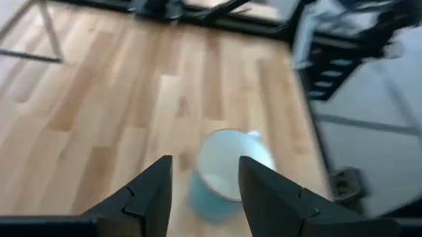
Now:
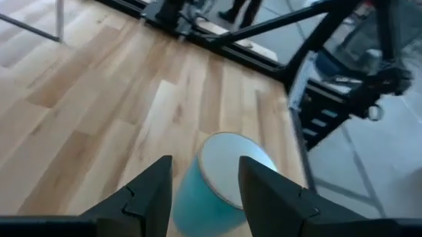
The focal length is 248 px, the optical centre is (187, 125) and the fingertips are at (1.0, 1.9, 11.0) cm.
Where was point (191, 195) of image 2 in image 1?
[198, 191]
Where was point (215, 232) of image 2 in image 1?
[231, 214]
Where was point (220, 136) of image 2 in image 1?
[220, 134]
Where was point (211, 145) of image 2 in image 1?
[212, 143]
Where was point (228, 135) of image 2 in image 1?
[228, 132]
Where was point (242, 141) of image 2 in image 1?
[241, 138]
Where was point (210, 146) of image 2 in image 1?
[211, 144]
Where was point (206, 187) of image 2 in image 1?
[206, 187]
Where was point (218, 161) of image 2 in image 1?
[221, 158]
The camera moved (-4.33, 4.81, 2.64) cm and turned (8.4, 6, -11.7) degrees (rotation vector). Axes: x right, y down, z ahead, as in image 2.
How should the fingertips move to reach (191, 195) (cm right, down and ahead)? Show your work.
Match in image 1: (198, 191)
Lens distortion: small
Without the rotation = (198, 191) rotated by (-8.4, -6, 11.7) degrees = (154, 230)
Parallax in x = 154 - 191 = -37 px
Pixels from centre = 154 - 187 = -33 px
Depth = (focal length * move right - pixels from centre * move ahead) / parallax = (248 * (-4.33) - (-33) * 2.64) / (-37) = (-1073.84 - (-87.12)) / (-37) = -986.72 / (-37) = 26.7 cm
Right of the camera = (x - centre x) * depth / focal length = (191 - 187) * 26.7 / 248 = 0.4 cm
Down from the camera = (y - centre y) * depth / focal length = (195 - 125) * 26.7 / 248 = 7.5 cm
Offset = (right, down, depth) - fingertips = (0.4, 7.5, 26.7) - (1.0, 1.9, 11.0) = (-0.6, 5.6, 15.7) cm
If I closed now, would that point be between the fingertips? no
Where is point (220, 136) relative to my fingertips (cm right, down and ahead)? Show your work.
Match in image 1: (220, 134)
Lens distortion: small
Without the rotation = (220, 134) rotated by (-8.4, -6, 11.7) degrees = (188, 174)
Parallax in y = 174 - 136 = 38 px
Pixels from centre = 174 - 125 = 49 px
Depth = (focal length * move down - pixels from centre * move ahead) / parallax = (248 * 4.81 - 49 * 2.64) / 38 = (1192.88 - 129.36) / 38 = 1063.52 / 38 = 28.0 cm
Right of the camera = (x - centre x) * depth / focal length = (220 - 187) * 28.0 / 248 = 3.7 cm
Down from the camera = (y - centre y) * depth / focal length = (136 - 125) * 28.0 / 248 = 1.2 cm
Offset = (right, down, depth) - fingertips = (3.7, 1.2, 28.0) - (1.0, 1.9, 11.0) = (2.7, -0.7, 17.0) cm
If I closed now, would that point be between the fingertips? no
